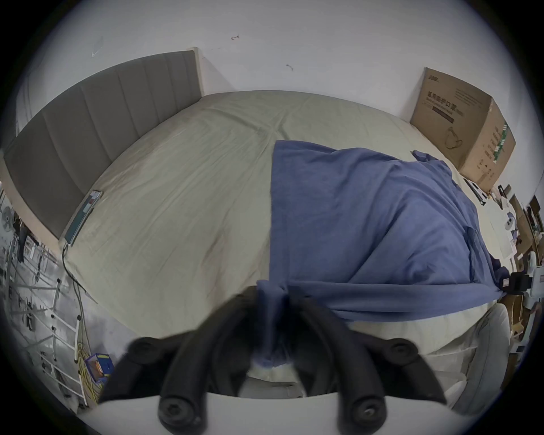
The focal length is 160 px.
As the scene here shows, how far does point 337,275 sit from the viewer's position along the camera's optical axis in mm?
160

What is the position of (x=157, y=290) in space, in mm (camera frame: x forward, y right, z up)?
(148, -137, -86)

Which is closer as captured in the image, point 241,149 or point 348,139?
point 241,149

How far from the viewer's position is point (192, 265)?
0.170 meters

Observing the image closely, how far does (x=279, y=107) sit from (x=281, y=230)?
55.5 centimetres

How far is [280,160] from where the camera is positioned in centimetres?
28.5

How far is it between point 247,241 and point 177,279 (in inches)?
3.84

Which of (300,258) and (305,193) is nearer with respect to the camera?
(300,258)

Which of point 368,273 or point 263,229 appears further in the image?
point 263,229

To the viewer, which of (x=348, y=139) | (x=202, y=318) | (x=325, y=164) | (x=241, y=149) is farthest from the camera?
(x=348, y=139)

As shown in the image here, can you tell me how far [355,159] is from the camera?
27.8 cm

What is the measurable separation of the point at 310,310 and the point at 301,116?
55.6cm

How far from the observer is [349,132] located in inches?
16.03

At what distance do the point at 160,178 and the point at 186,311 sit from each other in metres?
0.262

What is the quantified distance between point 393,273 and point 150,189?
1.353 feet

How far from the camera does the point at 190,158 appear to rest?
0.308 meters

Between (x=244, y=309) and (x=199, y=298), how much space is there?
105 mm

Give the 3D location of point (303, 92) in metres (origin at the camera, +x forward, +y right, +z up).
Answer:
(0.804, 0.196, 0.798)

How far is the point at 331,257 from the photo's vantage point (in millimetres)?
173

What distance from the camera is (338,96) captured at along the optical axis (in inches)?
30.87

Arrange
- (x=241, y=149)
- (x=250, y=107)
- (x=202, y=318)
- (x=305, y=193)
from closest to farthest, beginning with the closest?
(x=202, y=318) < (x=305, y=193) < (x=241, y=149) < (x=250, y=107)

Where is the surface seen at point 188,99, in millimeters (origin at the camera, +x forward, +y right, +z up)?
(687, -485, 689)

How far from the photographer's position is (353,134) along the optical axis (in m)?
0.398
